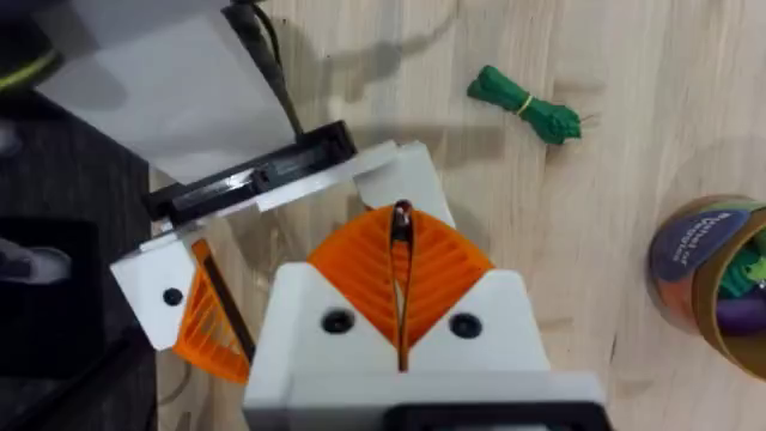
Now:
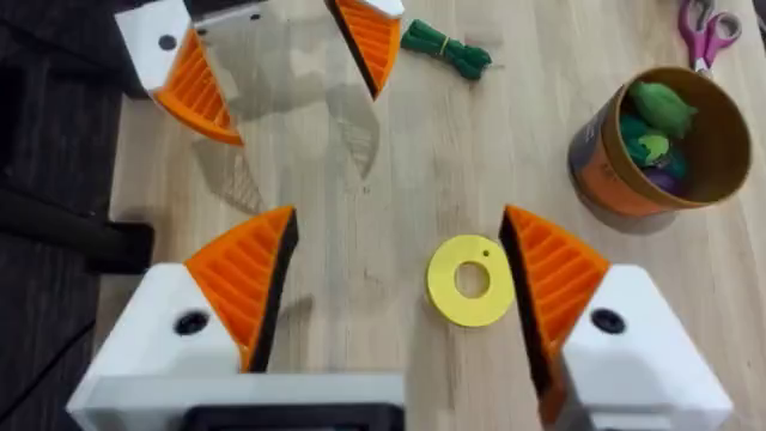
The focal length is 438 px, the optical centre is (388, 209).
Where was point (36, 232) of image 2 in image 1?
[78, 416]
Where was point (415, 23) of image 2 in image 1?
[488, 72]
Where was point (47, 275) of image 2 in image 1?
[119, 162]
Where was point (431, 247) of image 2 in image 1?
hidden
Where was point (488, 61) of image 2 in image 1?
[578, 135]
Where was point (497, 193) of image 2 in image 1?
[552, 284]
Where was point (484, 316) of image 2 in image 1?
hidden
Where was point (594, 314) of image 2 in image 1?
on the gripper
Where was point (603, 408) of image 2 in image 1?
out of view
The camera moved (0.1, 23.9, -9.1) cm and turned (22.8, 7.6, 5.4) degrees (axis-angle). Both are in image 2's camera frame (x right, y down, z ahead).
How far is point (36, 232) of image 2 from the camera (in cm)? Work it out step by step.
Same point in image 1: (78, 416)
Lens distortion: small
With the camera's turn undone = (78, 416) rotated by (-22.8, -7.6, -5.4) degrees = (-136, 815)
Parallax in y = 815 − 232 = 583 px
Pixels from centre = 815 − 209 = 606 px
Depth = (focal length × move down − pixels from centre × move ahead) / parallax = (438 × 23.9 − 606 × (-9.1)) / 583 = (10468.2 − (-5514.6)) / 583 = 15982.8 / 583 = 27.4 cm
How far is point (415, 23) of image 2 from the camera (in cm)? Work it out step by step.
Same point in image 1: (488, 72)
Lens distortion: small
With the camera's turn undone = (488, 72) rotated by (-22.8, -7.6, -5.4) degrees = (420, 246)
Parallax in y = 246 − 23 = 223 px
Pixels from centre = 246 − 209 = 37 px
Depth = (focal length × move down − pixels from centre × move ahead) / parallax = (438 × 23.9 − 37 × (-9.1)) / 223 = (10468.2 − (-336.7)) / 223 = 10804.9 / 223 = 48.5 cm
